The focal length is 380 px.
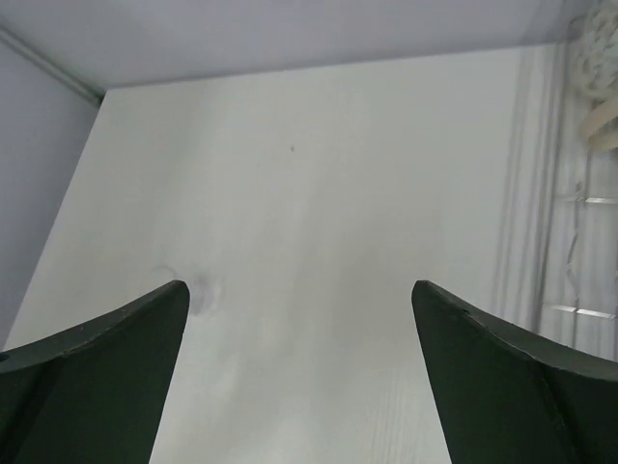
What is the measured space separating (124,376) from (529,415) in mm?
93

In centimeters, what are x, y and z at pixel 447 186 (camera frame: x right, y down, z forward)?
(16.3, -5.8, 44.4)

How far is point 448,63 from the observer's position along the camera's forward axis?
0.494 meters

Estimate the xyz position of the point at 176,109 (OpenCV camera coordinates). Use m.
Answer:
(-0.244, -0.231, 0.692)

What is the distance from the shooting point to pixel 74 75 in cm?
78.2

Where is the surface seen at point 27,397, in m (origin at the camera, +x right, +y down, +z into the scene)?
(-0.047, 0.027, 0.063)

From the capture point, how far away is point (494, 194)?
0.420 m

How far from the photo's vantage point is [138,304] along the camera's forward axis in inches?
4.38

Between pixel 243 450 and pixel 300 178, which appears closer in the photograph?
pixel 243 450

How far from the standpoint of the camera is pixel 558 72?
433 mm

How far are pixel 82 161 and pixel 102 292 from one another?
0.304m

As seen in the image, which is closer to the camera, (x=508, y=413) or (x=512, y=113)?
(x=508, y=413)

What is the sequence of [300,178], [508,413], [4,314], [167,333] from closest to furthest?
[508,413]
[167,333]
[300,178]
[4,314]

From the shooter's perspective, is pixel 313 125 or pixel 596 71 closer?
pixel 596 71

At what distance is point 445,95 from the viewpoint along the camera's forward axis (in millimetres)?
482

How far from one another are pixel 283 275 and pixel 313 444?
199mm

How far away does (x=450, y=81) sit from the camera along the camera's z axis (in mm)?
485

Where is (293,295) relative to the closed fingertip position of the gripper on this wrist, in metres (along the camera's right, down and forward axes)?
(-0.016, 0.056, 0.332)

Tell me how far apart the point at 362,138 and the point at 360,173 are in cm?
5.2

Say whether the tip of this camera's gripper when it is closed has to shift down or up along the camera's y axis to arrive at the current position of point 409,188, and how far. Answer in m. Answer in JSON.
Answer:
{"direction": "up", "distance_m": 0.077}

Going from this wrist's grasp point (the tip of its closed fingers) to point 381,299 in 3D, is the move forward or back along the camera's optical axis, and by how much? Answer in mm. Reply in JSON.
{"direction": "forward", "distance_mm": 285}

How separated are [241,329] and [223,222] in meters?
0.162

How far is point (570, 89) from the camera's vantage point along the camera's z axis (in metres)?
0.422

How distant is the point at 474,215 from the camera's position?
421 mm

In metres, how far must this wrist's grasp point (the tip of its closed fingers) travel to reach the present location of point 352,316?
0.306

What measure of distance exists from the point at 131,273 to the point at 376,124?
44.2 centimetres

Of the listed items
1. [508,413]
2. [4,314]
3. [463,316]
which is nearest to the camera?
[508,413]
